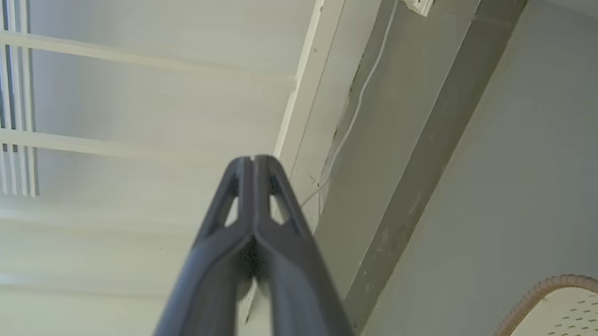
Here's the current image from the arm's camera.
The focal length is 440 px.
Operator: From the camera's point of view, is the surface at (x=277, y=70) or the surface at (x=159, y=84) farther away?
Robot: surface at (x=159, y=84)
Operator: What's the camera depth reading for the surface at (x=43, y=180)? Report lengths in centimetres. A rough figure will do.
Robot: 101
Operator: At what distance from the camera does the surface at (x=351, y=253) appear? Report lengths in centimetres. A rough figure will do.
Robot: 93
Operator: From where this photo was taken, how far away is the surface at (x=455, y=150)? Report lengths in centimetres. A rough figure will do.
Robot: 73
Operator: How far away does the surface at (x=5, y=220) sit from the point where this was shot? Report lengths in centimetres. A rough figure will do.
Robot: 85
